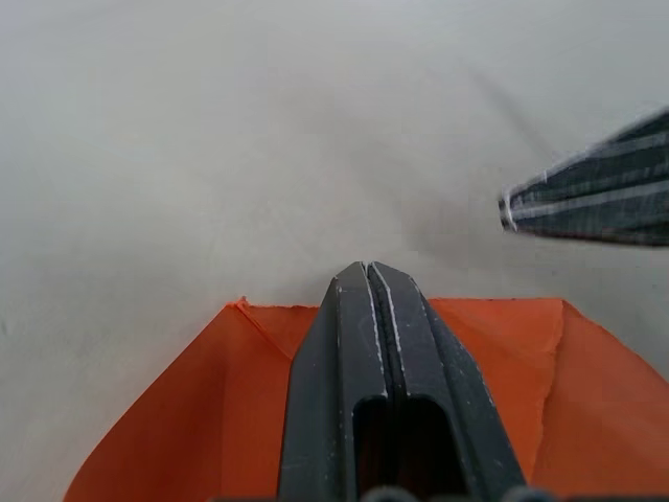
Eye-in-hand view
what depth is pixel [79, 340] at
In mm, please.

88 mm, roughly.

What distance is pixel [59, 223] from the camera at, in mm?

That's 97 mm.

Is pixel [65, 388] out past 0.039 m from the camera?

yes

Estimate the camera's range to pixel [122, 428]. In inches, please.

Estimated at 3.0 in.

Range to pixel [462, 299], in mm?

The depth is 111 mm.

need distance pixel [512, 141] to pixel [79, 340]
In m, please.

Looks like 0.147 m.

